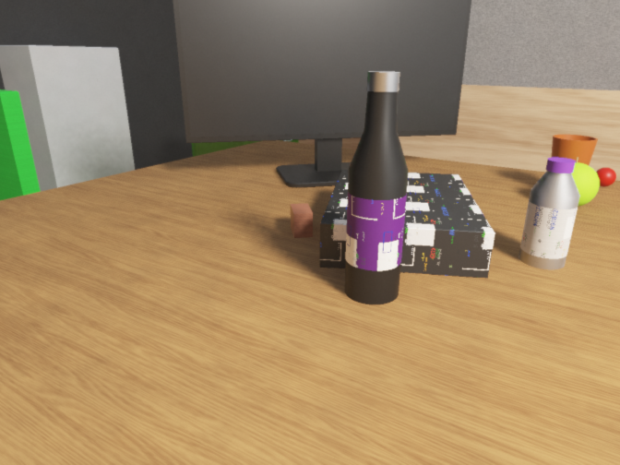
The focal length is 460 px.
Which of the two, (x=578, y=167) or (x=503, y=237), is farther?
(x=578, y=167)

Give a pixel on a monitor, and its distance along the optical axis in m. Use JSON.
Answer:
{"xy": [316, 71], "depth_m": 0.913}

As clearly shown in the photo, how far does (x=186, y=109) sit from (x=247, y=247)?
398 millimetres

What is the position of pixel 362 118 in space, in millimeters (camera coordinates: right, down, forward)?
(112, -243, 967)

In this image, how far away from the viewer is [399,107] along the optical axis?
0.977 meters

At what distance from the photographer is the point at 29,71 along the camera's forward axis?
2.133 metres

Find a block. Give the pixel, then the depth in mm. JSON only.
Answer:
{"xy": [301, 220], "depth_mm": 647}

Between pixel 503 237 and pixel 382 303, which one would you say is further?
pixel 503 237

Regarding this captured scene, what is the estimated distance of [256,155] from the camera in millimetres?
1205

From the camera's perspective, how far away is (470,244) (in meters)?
0.522

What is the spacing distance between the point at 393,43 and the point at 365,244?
2.057ft

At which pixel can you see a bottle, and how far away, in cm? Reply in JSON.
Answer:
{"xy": [376, 198], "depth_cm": 43.6}

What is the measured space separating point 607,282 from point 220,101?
0.713 m

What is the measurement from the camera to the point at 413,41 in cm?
93.4

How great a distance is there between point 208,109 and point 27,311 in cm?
53.8

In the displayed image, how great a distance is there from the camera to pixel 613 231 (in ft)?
2.244

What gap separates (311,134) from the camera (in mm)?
955

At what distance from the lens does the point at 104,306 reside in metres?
0.477

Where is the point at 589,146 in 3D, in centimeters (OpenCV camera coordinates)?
(50.7, -15.6, 81.0)
